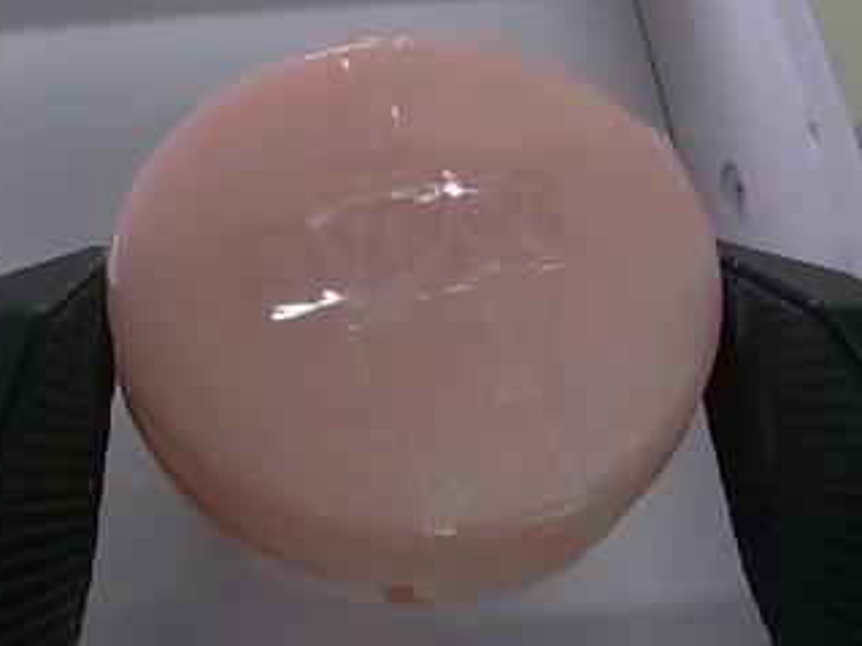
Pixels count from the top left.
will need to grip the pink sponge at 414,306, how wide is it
5.2 cm
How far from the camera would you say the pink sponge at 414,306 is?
9.1 cm
